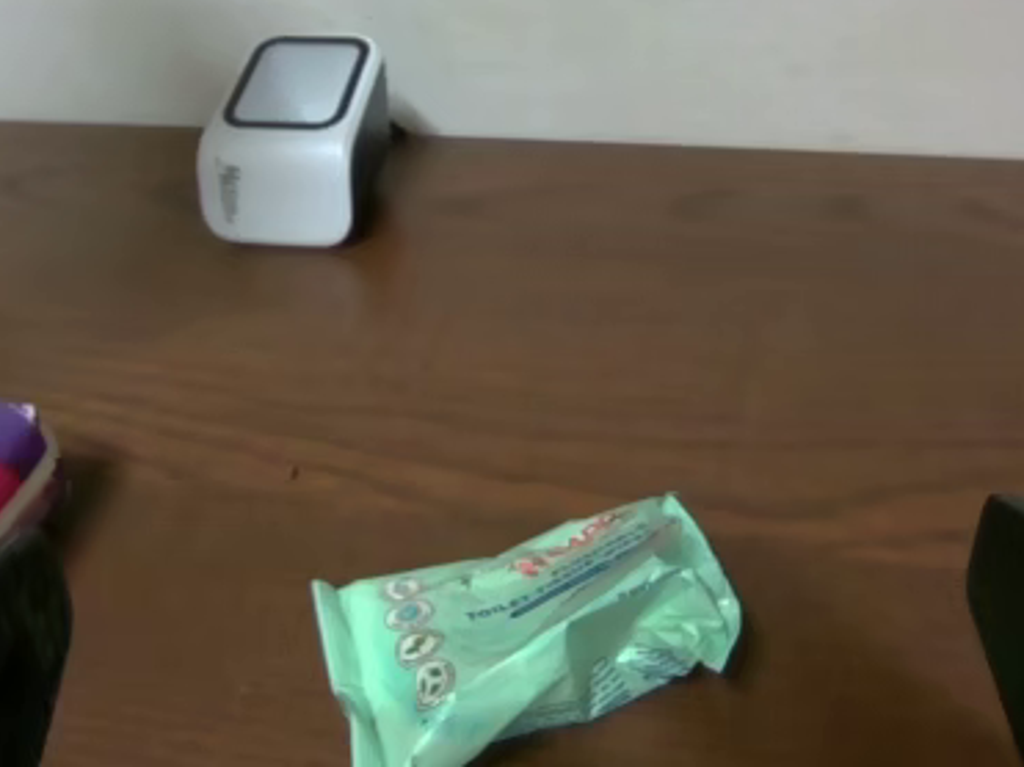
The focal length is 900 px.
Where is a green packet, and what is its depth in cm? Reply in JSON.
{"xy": [484, 652], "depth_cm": 24.3}
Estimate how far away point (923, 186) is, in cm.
54.2
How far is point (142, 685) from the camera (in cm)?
27.0
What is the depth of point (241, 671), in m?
0.27
